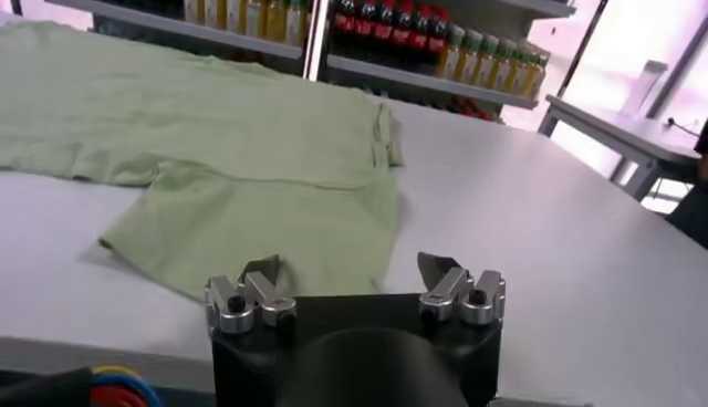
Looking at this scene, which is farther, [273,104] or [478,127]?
[478,127]

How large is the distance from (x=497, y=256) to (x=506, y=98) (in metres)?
1.364

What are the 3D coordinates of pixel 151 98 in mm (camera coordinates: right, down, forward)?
(-243, -128, 428)

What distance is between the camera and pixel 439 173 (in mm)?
437

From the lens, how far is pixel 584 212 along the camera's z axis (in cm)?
43.4

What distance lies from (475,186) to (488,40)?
3.974 ft

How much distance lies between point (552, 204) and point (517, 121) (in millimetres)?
1734

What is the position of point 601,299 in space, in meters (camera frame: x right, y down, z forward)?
(0.193, 0.073, 0.289)

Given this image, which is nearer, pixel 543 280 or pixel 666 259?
pixel 543 280

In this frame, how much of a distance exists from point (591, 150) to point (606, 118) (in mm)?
1404

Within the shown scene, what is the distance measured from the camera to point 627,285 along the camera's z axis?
31.4 cm

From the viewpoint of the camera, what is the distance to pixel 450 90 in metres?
1.457

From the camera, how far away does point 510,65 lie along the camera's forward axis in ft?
4.747

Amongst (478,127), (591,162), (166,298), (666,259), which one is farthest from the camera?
(591,162)

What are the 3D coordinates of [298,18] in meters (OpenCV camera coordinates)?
(-0.218, -0.689, 1.328)

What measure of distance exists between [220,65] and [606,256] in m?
0.596

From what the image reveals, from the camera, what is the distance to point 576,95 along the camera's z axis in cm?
213.4

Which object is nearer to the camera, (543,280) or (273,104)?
(543,280)

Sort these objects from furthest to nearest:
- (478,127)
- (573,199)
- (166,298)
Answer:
(478,127) → (573,199) → (166,298)

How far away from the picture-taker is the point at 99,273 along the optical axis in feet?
0.680

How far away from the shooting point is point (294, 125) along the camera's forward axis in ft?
1.499

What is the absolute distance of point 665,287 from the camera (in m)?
0.326

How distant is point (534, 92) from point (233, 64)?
52.15 inches
